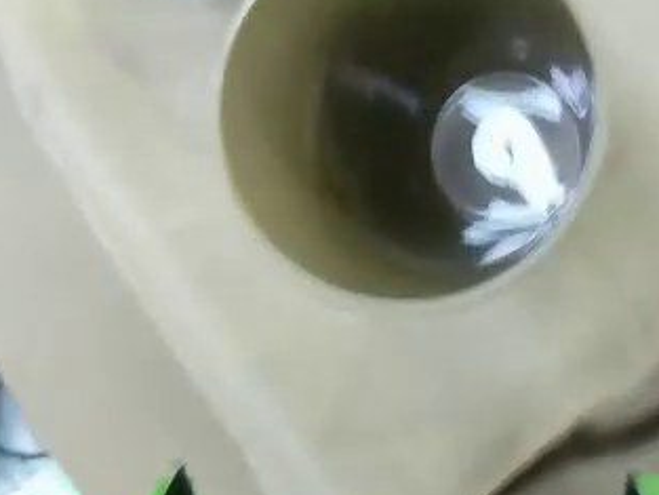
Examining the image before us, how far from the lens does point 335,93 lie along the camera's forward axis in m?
0.220

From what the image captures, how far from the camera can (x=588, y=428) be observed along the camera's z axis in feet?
0.951

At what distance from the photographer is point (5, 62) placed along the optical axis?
41.2 cm

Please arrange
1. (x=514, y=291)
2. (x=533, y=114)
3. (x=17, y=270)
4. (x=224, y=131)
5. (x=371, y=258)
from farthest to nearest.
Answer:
(x=17, y=270) → (x=514, y=291) → (x=533, y=114) → (x=371, y=258) → (x=224, y=131)

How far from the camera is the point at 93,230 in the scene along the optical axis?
1.284 ft

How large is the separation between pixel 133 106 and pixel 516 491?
9.96 inches

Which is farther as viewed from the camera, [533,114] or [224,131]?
[533,114]

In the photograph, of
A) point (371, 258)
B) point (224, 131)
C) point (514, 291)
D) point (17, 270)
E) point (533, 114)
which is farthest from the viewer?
point (17, 270)

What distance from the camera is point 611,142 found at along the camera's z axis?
0.286 metres

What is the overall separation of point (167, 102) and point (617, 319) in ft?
0.742

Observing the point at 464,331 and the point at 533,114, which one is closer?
the point at 533,114

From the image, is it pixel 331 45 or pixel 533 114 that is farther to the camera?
pixel 533 114

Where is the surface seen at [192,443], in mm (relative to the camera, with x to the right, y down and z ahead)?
(-71, 99, 378)

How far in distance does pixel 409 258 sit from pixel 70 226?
0.242 m

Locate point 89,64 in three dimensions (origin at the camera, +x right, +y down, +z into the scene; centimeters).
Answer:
(-12.2, -9.2, 36.7)

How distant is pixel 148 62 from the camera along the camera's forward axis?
36.0 cm

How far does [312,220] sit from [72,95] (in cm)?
22.1

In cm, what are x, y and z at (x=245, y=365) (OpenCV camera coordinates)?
(-3.8, 5.2, 33.8)

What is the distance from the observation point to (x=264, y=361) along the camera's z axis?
335mm

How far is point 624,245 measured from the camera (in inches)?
11.27

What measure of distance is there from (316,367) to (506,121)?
0.434 feet

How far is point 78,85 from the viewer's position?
1.204 ft

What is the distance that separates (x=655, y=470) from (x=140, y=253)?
10.18 inches
